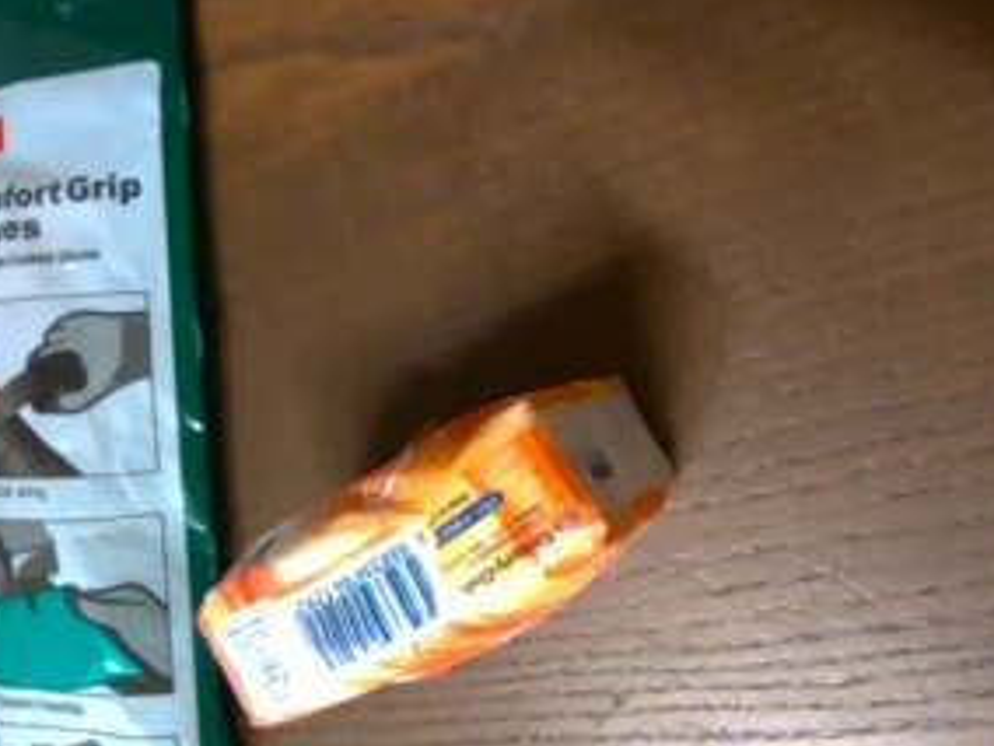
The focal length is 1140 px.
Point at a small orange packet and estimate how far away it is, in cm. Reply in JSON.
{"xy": [435, 548], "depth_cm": 17.4}
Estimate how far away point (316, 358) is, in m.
0.238
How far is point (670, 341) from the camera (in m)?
0.207
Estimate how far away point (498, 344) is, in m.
0.221
